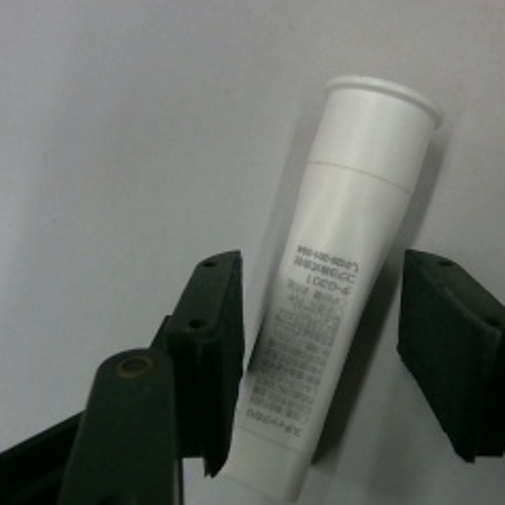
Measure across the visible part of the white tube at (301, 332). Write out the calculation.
Real size ~ 8.8 cm
Opposite edges: (247, 485), (391, 84)
Apparent size = sqrt((391 - 247)**2 + (485 - 84)**2) = 426 px
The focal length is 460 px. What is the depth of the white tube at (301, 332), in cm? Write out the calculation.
Distance = focal length * real size / apparent size = 460 * 8.8 / 426 = 9.5 cm
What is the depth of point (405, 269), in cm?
8.9
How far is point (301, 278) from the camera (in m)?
0.10
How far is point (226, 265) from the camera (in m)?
0.09
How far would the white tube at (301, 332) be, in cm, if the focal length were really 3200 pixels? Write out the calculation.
Distance = focal length * real size / apparent size = 3200 * 8.8 / 426 = 66.1 cm
